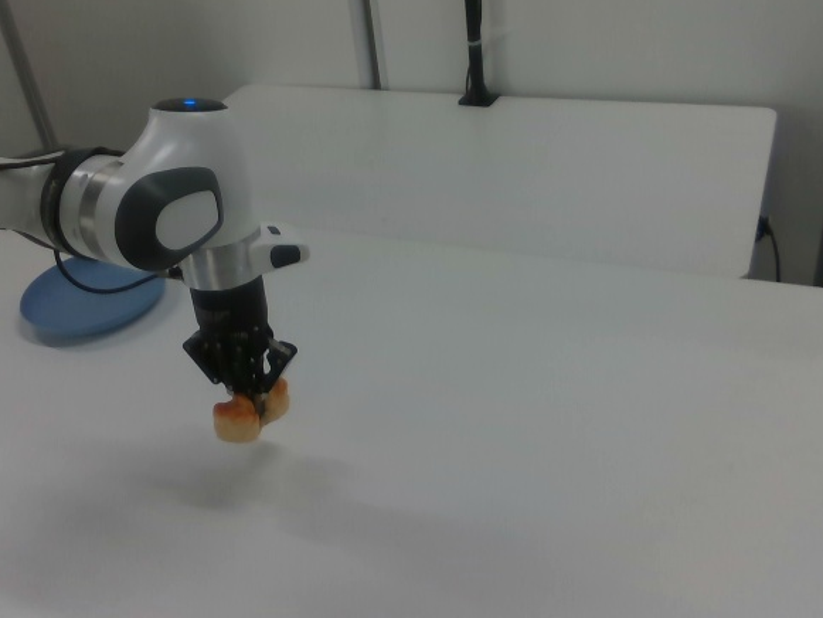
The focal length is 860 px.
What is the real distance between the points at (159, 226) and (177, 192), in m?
0.034
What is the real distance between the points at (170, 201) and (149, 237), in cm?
3.5
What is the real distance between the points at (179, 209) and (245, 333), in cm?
19.7
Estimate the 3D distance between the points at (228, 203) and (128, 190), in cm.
11.3
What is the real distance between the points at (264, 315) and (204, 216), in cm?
16.3
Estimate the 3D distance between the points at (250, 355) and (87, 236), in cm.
23.4
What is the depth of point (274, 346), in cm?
90.1
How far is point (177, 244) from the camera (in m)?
0.750
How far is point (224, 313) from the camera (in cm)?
86.5
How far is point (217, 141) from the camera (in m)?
0.786
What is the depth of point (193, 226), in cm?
76.0
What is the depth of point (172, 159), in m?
0.755
